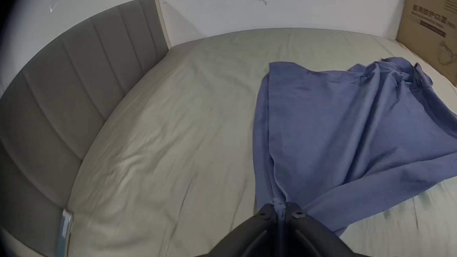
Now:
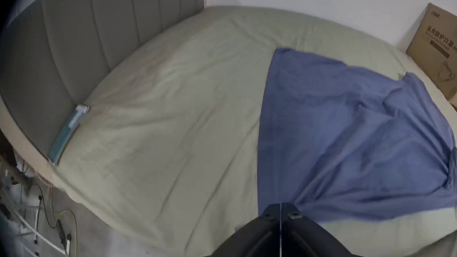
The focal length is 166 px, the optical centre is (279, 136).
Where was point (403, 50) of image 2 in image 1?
[392, 38]
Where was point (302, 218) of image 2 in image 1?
on the gripper
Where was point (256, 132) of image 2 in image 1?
out of view
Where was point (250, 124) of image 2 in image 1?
hidden
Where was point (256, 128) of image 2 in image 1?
hidden
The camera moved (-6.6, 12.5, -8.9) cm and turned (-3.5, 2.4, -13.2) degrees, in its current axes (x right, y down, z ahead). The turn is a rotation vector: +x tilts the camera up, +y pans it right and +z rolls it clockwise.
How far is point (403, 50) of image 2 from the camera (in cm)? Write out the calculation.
Same point in image 1: (392, 38)
Lens distortion: too large to triangulate
Estimated depth ~ 95.0 cm
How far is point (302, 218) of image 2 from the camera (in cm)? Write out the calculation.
Same point in image 1: it moves with the camera, so can't triangulate
Estimated depth ~ 8.6 cm
